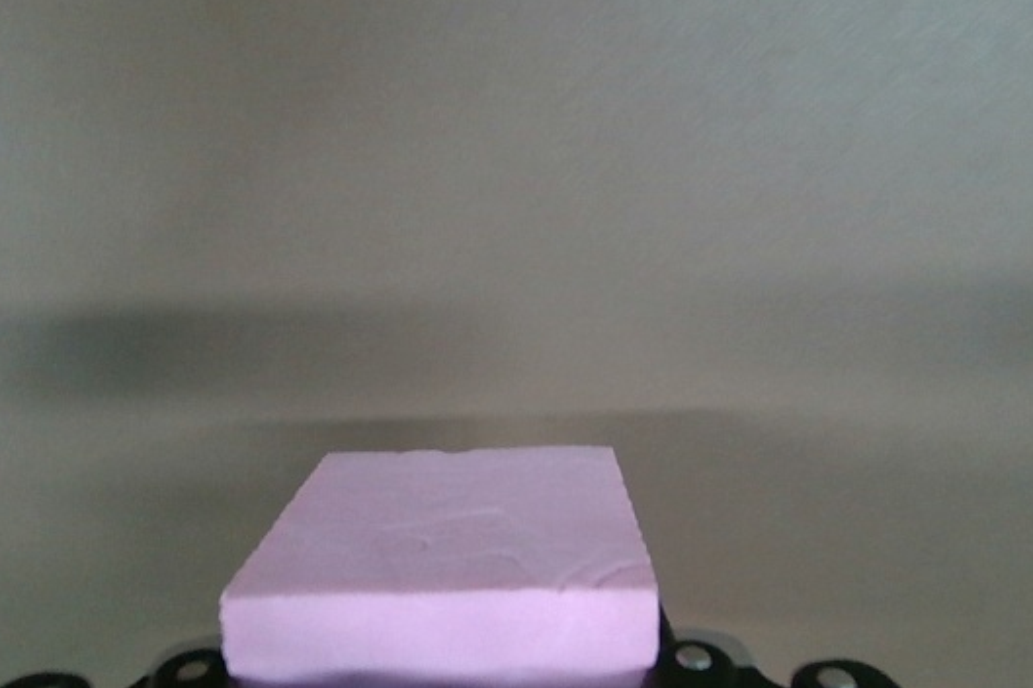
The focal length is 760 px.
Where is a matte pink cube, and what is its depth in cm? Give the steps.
Pixel: (477, 565)
Edges: (243, 566), (651, 566)
Size in pixels = 651 − 243 = 408 px
Actual size ≈ 6.1 cm
Distance from the camera = focal length × actual size / size in pixels = 760 × 6.1 / 408 = 11.4 cm
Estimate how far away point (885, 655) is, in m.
0.258
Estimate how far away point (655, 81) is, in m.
0.229
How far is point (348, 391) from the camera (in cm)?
25.1
